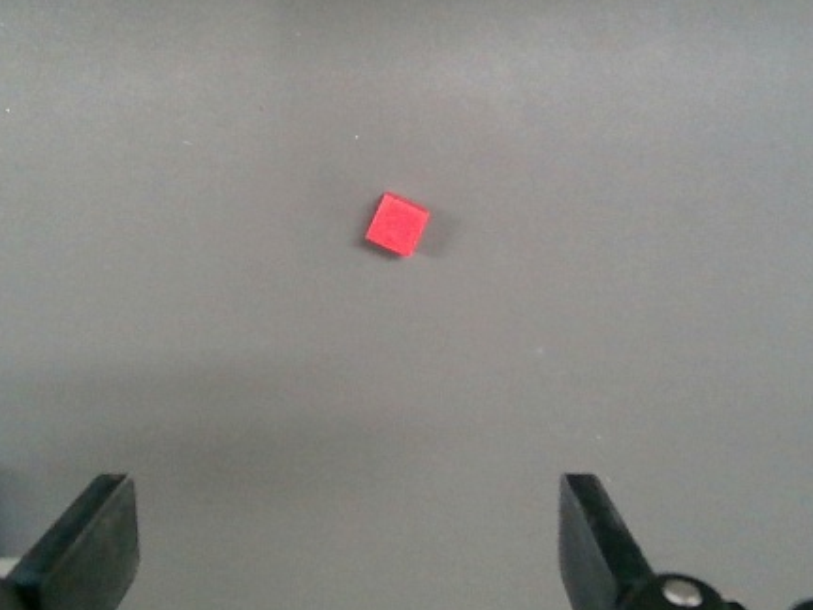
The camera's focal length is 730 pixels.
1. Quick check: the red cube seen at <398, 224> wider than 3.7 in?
no
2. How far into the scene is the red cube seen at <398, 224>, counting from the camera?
547 mm or so.
